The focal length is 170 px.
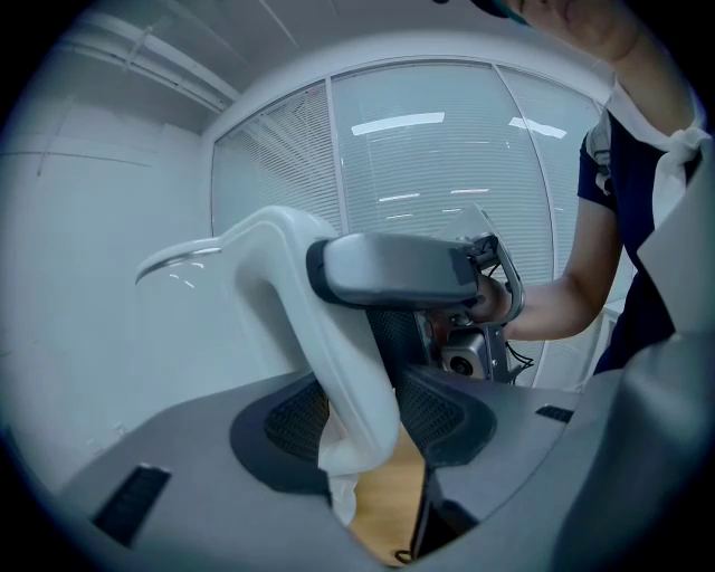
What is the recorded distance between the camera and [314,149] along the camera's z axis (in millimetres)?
745

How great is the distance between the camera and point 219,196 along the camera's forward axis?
960mm

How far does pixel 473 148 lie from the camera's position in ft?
1.868

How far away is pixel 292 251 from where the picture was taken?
0.211 feet

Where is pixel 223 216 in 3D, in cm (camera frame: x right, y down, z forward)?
(-97.2, -49.5, 97.8)

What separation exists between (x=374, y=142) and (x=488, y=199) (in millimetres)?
600

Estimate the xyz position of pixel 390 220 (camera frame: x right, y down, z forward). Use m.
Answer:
(0.146, -0.295, 0.739)

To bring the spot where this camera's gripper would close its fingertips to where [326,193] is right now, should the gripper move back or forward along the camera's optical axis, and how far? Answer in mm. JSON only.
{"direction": "forward", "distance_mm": 671}

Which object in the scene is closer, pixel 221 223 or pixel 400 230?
pixel 400 230

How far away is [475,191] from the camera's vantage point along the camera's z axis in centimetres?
61.5

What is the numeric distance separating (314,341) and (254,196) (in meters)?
1.187

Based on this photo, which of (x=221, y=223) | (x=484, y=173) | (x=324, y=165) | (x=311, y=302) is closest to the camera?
(x=311, y=302)

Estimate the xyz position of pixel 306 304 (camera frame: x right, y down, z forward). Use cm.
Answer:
(-2.1, 0.8, 6.6)

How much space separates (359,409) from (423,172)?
0.871 m

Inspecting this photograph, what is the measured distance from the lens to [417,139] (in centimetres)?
62.7

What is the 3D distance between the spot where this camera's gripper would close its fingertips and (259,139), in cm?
139.0

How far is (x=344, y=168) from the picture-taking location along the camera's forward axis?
735 mm

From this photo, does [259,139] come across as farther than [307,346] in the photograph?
Yes

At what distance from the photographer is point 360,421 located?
67 millimetres

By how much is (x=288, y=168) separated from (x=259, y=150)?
0.318 metres

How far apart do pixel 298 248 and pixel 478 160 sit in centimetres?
95.8

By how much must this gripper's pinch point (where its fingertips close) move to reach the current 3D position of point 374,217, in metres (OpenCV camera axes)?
(0.068, -0.368, 0.643)

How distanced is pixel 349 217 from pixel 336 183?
18.6 cm

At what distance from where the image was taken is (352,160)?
718 mm

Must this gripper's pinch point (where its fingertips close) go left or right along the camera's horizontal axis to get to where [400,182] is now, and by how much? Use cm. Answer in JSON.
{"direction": "right", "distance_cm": 18.4}

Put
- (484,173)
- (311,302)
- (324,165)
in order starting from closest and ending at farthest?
(311,302)
(484,173)
(324,165)

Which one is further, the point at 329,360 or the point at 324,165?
the point at 324,165
